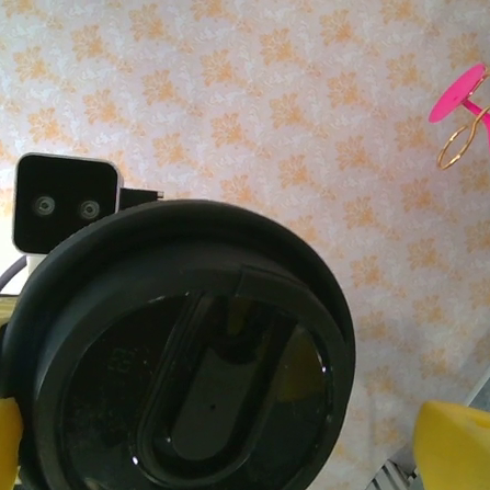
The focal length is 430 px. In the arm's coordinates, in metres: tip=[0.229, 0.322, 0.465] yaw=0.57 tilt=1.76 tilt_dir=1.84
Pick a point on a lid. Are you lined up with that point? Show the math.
Lid: pixel (180, 373)
Going straight down, the gripper lands at: (218, 420)
Error right in the picture ≈ 0.006 m, ignoring height (the point only appears left of the landing spot because of the viewpoint)
Error up in the picture ≈ -0.002 m
Picture right, in the arm's axes = (cos(yaw), sin(yaw)) = (cos(0.57), sin(0.57)) = (0.842, 0.540)
Picture up, in the arm's axes = (-sin(yaw), cos(yaw)) = (-0.540, 0.842)
Move = error right × picture right + error up × picture up = 0.006 × (0.842, 0.540) + (-0.002) × (-0.540, 0.842) = (0.006, 0.002) m
New position = tip + move = (0.229, 0.322) + (0.006, 0.002) = (0.235, 0.324) m
Distance to move = √(0.006² + 0.002²) = 0.006 m
Lined up (within 0.02 m)? 0.006 < 0.02, so yes
